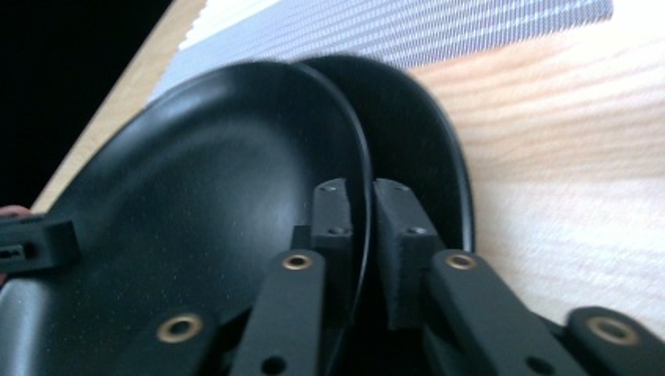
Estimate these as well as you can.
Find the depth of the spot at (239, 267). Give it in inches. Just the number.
6.6

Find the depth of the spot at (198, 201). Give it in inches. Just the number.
7.8

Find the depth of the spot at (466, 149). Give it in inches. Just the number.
5.8

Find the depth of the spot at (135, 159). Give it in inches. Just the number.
8.4

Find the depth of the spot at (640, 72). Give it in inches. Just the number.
4.8

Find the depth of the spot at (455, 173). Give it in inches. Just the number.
3.6

